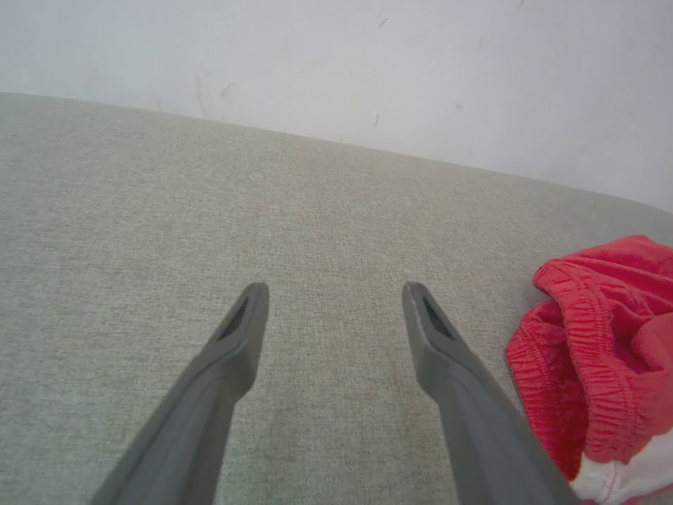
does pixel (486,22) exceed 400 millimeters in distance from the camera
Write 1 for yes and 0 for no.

1

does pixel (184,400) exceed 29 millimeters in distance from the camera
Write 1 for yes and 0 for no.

1

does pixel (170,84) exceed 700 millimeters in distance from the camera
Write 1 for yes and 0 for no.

0

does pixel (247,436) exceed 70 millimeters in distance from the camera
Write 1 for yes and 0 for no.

1

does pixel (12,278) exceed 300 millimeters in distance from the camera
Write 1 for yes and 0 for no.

0

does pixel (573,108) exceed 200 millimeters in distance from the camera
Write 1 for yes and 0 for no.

1

